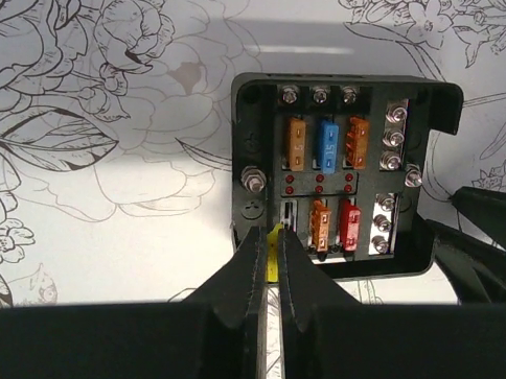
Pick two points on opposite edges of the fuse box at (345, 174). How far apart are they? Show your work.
Actual span ≈ 8.6 cm
Endpoints: (343, 278), (347, 76)
Span in the image = √((347 - 343)² + (278 - 76)²) = 202 px
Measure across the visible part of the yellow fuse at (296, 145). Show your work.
Actual span ≈ 2.0 cm
Endpoints: (296, 118), (296, 170)
Span in the image = 170 - 118 = 52 px
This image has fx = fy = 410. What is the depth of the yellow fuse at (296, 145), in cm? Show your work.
Distance from the camera = focal length × actual span / span in the image = 410 × 2.0 / 52 = 15.8 cm
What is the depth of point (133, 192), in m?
0.181
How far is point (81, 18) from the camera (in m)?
0.154
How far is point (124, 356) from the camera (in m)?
0.031
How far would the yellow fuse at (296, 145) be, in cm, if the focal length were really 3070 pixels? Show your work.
Distance from the camera = focal length × actual span / span in the image = 3070 × 2.0 / 52 = 118.1 cm
